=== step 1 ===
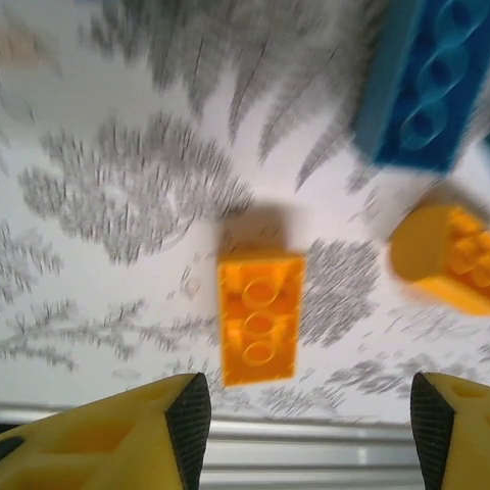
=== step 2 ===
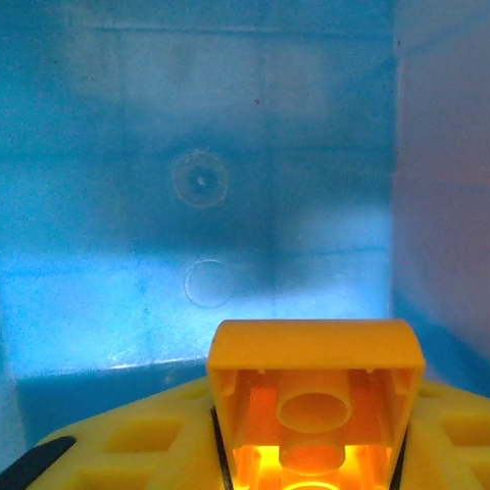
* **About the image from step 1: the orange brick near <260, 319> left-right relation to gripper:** Left.
